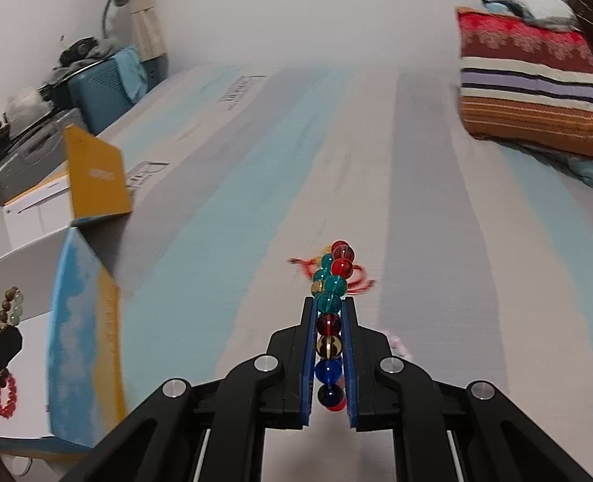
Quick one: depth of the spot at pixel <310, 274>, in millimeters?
347mm
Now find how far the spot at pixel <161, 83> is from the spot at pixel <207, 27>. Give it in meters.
0.317m
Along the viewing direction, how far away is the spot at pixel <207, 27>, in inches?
38.5in
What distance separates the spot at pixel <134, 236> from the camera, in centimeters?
43.0cm
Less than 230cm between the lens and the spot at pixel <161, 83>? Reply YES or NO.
YES
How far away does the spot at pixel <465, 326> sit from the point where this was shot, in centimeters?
27.3cm
